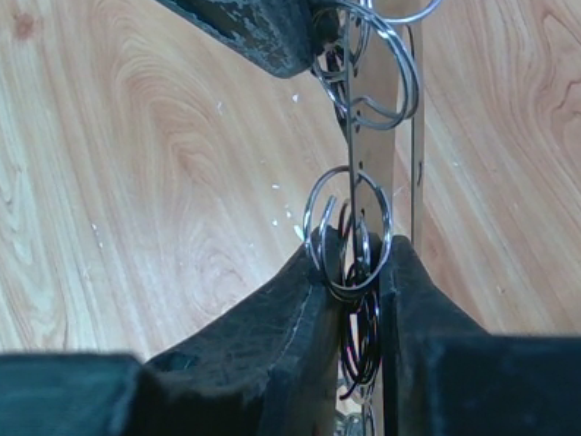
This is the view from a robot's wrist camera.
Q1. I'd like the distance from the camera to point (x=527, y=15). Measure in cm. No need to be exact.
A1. 31 cm.

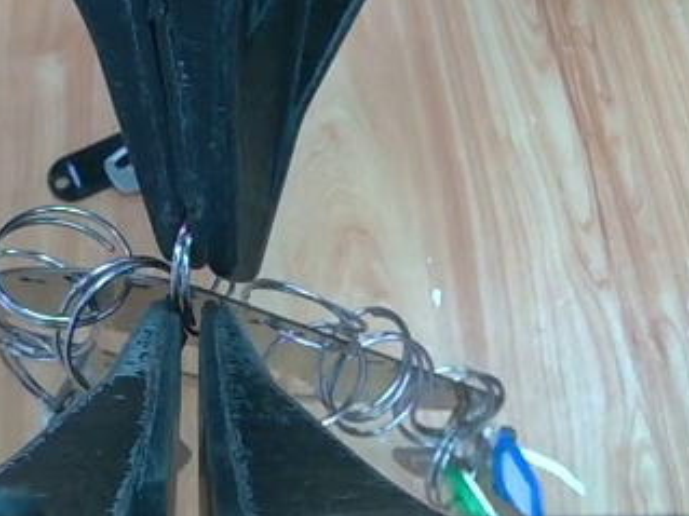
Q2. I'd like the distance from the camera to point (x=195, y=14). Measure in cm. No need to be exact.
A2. 12 cm.

